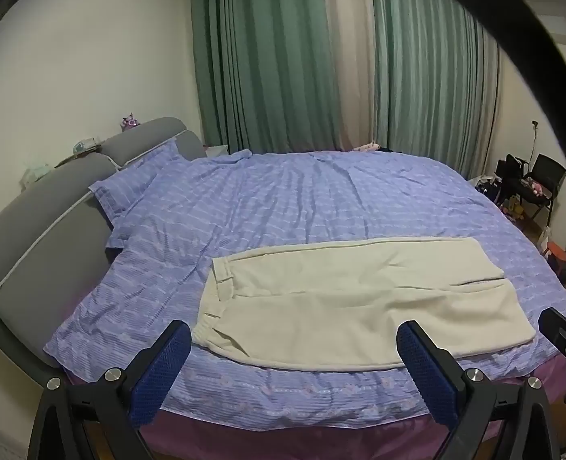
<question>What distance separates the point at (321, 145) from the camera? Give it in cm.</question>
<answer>Approximately 244.0 cm.</answer>
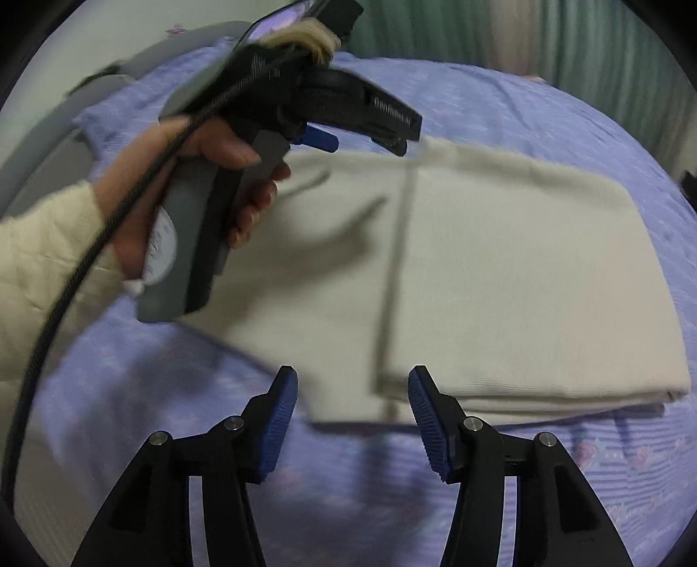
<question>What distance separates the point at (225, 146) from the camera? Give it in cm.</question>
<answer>Approximately 8.3 cm.</answer>
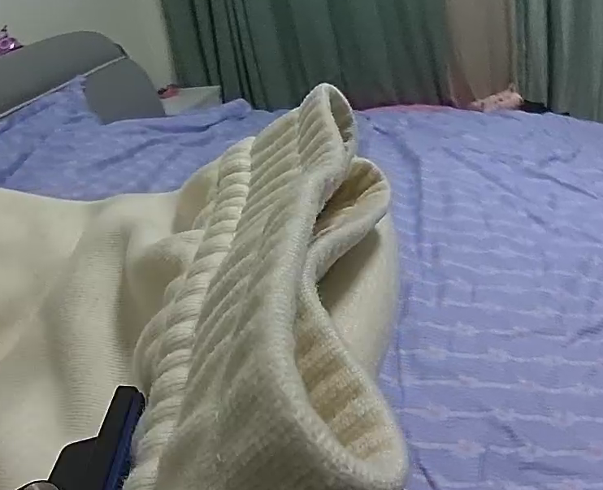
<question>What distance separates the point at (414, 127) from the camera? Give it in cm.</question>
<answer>Approximately 139.8 cm.</answer>
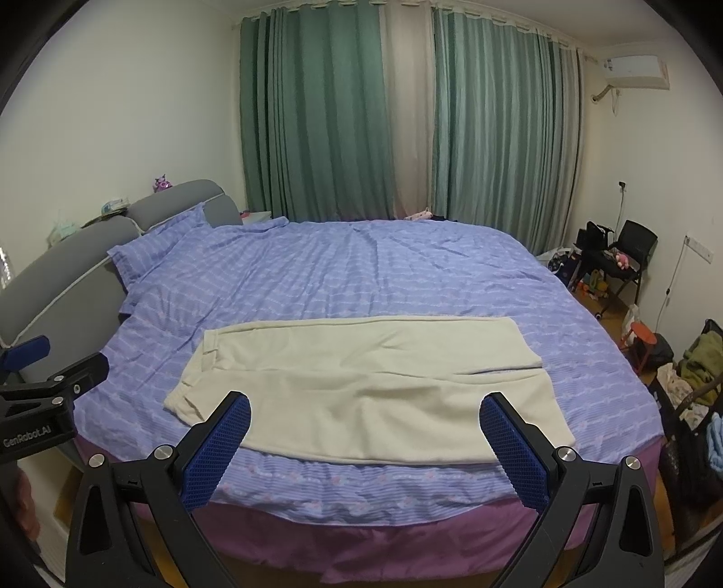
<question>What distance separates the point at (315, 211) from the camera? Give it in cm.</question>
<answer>Approximately 248.2 cm.</answer>
